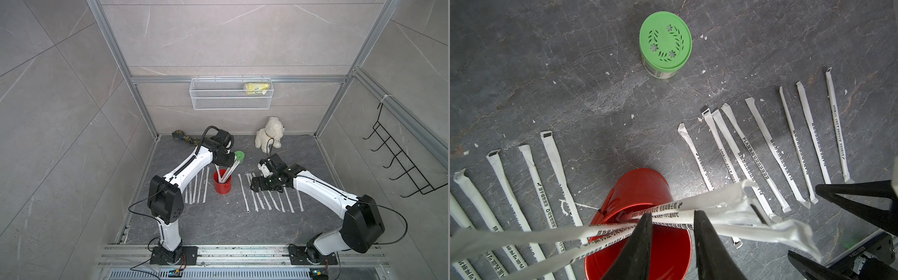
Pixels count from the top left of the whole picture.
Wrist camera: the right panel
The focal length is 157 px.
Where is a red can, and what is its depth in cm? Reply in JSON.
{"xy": [643, 187], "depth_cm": 17.6}
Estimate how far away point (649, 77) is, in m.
0.246
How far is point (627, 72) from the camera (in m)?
0.239
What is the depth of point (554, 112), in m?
0.222
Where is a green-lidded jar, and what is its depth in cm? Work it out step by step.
Location: (665, 46)
Edge pixels: (640, 49), (691, 39)
Size in pixels = √((691 − 640)² + (49 − 39)²) = 52 px
Physical size ≈ 6.8 cm
Distance = focal length × physical size ÷ size in pixels = 157 × 6.8 ÷ 52 = 20.5 cm
